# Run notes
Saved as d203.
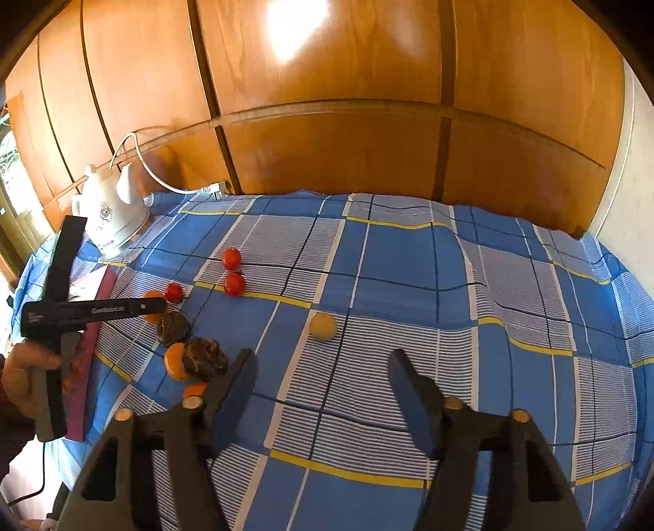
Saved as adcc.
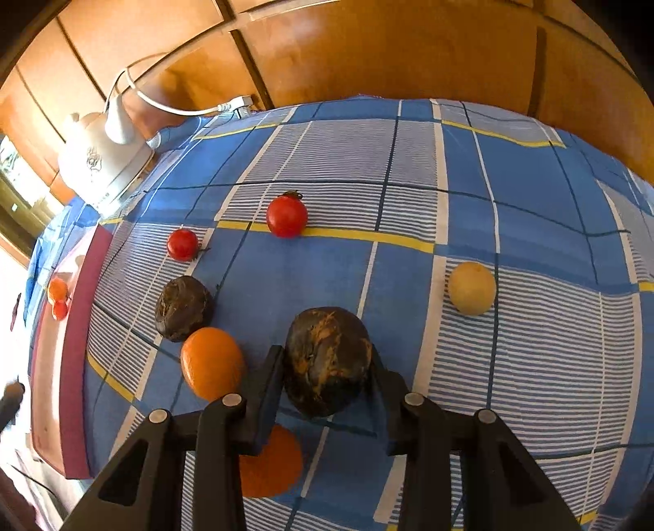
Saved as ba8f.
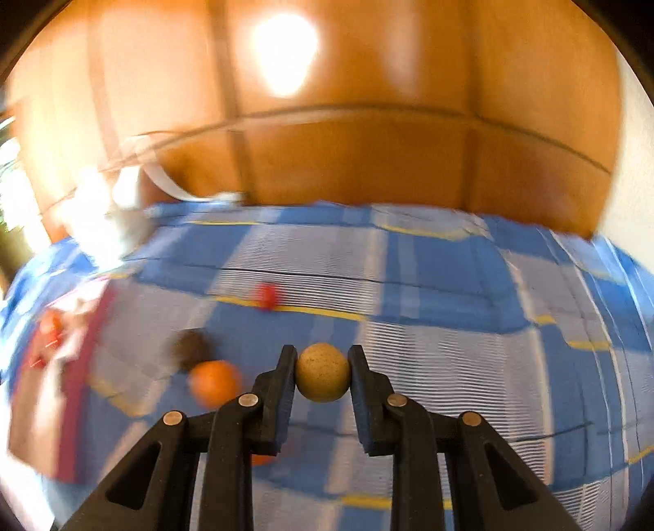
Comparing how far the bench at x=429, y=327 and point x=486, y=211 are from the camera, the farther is point x=486, y=211.
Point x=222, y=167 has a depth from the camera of 16 inches.
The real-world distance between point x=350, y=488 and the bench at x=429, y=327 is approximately 6 inches.
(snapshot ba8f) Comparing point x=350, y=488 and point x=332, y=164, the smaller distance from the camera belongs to point x=350, y=488.
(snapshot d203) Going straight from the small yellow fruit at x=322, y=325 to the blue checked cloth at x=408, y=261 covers 5 inches.
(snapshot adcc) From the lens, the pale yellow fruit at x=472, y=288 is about 4 inches away.
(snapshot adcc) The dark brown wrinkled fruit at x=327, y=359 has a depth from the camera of 4 inches.
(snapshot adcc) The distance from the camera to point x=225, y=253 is 7 inches.
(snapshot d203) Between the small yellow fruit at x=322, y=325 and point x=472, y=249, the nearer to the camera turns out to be the small yellow fruit at x=322, y=325.
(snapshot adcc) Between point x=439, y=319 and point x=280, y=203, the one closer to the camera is point x=439, y=319.
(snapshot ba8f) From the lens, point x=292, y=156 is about 15 inches away.
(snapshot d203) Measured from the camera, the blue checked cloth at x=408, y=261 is 12 inches away.
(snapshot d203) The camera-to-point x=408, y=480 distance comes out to 6 inches.
